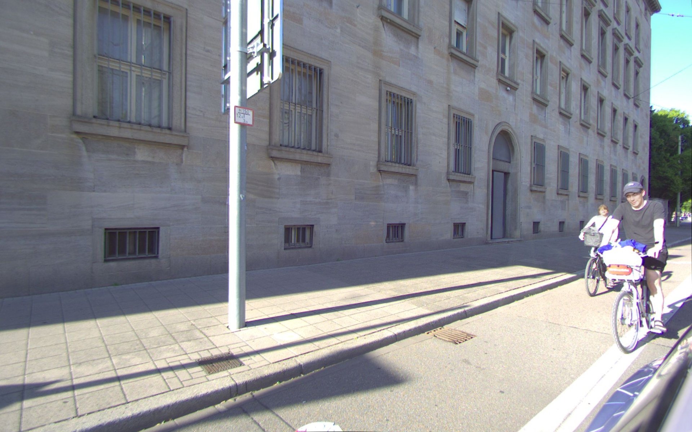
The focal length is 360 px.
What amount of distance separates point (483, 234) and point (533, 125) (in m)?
6.24

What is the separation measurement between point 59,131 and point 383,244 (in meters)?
7.38

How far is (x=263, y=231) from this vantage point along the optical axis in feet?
24.9

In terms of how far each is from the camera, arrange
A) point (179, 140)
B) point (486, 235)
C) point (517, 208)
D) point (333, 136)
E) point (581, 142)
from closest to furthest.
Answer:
1. point (179, 140)
2. point (333, 136)
3. point (486, 235)
4. point (517, 208)
5. point (581, 142)

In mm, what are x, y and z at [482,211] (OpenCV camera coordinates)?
(5254, 3, 13379)

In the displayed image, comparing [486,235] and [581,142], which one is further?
[581,142]

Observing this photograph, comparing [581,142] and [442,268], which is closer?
[442,268]

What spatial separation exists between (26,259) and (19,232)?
396mm

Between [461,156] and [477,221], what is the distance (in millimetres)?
2388

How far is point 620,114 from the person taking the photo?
84.7 feet

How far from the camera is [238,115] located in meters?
4.17

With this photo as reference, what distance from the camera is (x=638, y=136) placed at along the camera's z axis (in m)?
30.2

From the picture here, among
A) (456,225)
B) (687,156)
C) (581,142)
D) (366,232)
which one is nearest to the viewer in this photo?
(366,232)

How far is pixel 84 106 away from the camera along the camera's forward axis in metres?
5.52

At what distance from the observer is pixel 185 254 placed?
653cm

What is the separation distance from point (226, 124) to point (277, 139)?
111 cm

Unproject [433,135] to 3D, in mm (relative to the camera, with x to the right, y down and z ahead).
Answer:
(2925, -2350, 11397)

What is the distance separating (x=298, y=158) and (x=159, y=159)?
2838 mm

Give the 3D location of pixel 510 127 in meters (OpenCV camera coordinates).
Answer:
(6.92, -3.32, 14.65)

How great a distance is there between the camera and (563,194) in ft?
61.2

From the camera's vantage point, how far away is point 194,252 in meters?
6.66

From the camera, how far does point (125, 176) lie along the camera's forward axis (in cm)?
592
